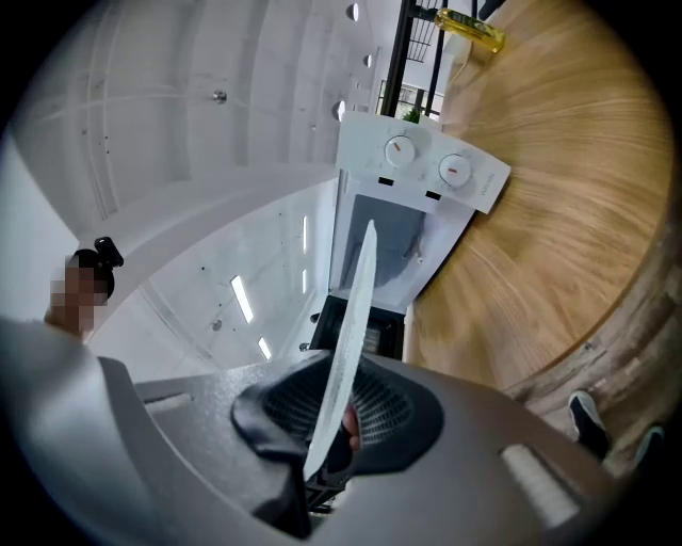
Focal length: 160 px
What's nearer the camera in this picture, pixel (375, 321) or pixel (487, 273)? pixel (487, 273)
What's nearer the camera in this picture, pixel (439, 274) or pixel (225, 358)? pixel (439, 274)
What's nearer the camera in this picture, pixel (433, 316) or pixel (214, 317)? pixel (433, 316)
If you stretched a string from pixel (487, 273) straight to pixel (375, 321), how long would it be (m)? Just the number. 0.316
